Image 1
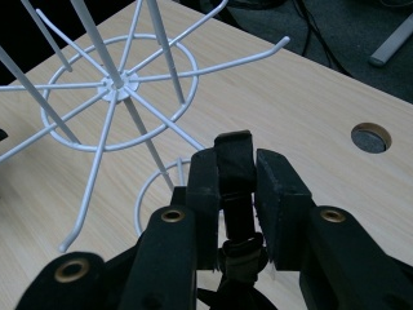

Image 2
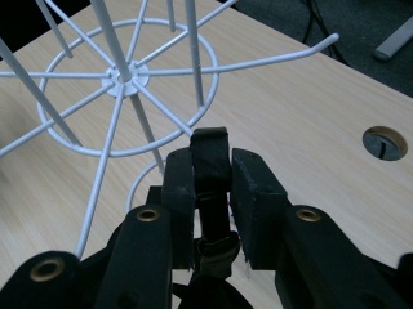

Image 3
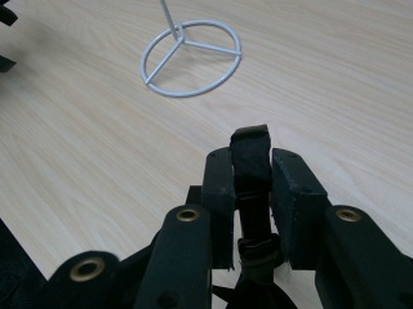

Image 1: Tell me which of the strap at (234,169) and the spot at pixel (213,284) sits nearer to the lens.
For the strap at (234,169) versus the spot at pixel (213,284), closer to the camera is the strap at (234,169).
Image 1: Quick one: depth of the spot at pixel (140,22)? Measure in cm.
Relative to the camera, the spot at pixel (140,22) sits at a depth of 57.4 centimeters.
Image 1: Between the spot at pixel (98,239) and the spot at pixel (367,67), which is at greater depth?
Looking at the spot at pixel (98,239) and the spot at pixel (367,67), the one further back is the spot at pixel (367,67).
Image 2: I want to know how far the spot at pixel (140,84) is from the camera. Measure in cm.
The camera is separated from the spot at pixel (140,84) by 14.8 centimeters.
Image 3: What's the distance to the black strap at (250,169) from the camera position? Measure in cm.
The black strap at (250,169) lies at roughly 10.0 centimeters from the camera.
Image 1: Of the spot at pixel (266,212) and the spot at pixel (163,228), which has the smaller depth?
In the comparison between the spot at pixel (266,212) and the spot at pixel (163,228), the closer to the camera is the spot at pixel (163,228).
